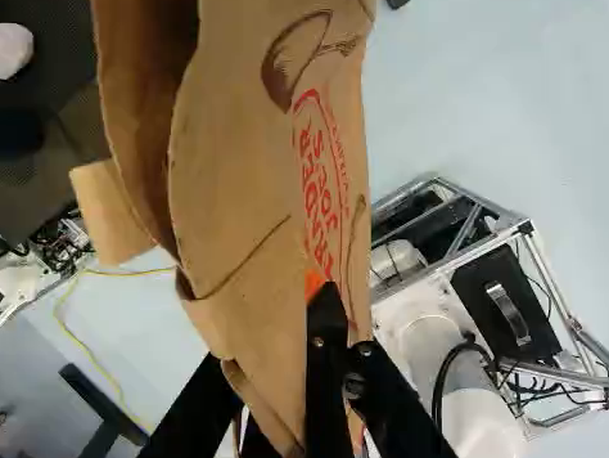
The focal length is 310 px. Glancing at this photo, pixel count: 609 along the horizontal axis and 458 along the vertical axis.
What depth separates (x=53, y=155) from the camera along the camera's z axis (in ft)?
1.637

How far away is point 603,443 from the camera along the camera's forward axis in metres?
1.479

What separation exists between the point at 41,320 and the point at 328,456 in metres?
1.865

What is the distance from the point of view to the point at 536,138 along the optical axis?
1074 millimetres

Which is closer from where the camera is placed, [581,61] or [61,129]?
[61,129]

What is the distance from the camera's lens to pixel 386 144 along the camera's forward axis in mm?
1093

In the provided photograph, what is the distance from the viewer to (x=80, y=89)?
458 millimetres

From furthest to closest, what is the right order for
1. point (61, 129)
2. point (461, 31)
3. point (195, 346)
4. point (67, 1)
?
1. point (195, 346)
2. point (461, 31)
3. point (61, 129)
4. point (67, 1)

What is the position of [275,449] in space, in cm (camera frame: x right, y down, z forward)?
(-0.9, 6.5, 9.1)

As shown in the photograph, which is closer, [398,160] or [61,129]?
[61,129]

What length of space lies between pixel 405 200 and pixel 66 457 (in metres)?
2.379

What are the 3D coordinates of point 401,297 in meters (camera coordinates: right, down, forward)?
(0.190, 0.135, 0.613)

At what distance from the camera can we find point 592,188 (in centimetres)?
112.6

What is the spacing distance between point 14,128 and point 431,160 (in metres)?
1.122

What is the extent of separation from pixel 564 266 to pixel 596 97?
631mm

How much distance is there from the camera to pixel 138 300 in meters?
1.355

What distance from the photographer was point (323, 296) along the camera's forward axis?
150mm

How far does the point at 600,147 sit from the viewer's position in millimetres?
1076

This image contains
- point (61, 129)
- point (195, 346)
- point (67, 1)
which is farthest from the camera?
point (195, 346)

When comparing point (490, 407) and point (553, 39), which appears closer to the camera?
point (490, 407)

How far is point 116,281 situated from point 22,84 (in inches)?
41.37

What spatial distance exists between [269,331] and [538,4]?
1336 mm

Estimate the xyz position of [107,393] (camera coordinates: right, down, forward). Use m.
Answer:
(-1.018, 0.845, 1.558)
